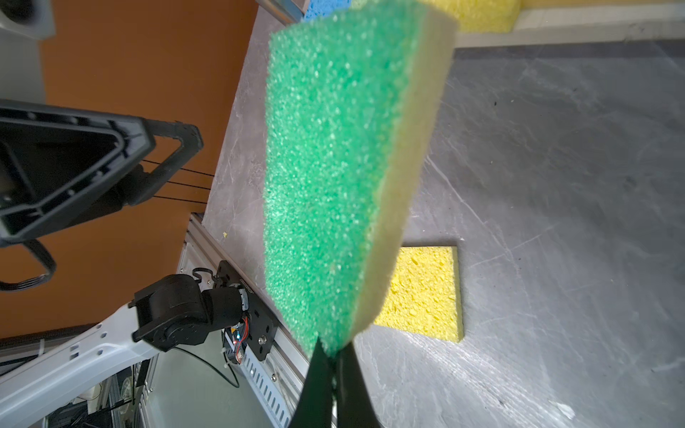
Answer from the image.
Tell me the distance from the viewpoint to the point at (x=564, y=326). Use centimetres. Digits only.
17.8

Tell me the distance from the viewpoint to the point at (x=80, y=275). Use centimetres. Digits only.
52.0

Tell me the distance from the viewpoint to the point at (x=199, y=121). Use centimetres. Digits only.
56.8

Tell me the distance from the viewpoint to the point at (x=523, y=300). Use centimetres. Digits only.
19.4

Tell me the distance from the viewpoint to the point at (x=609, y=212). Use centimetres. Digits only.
16.9

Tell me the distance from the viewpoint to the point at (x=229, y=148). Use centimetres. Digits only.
54.1

